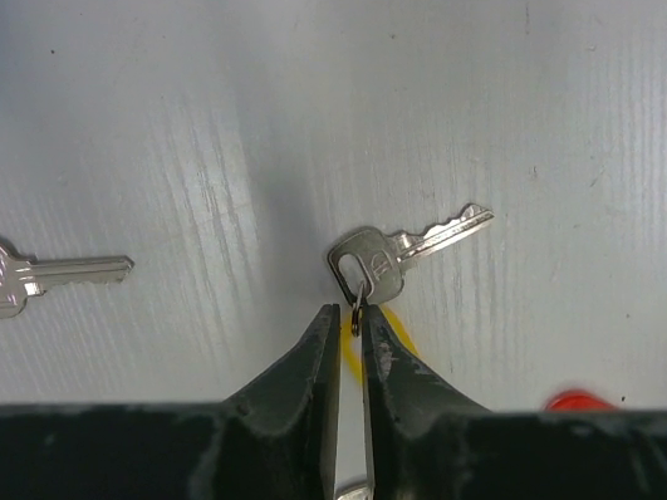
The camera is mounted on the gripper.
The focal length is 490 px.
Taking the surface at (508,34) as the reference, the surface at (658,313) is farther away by 26 mm.
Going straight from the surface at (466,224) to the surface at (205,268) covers 81 mm.
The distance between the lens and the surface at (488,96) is 140 mm.
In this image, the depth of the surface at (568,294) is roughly 158 mm.
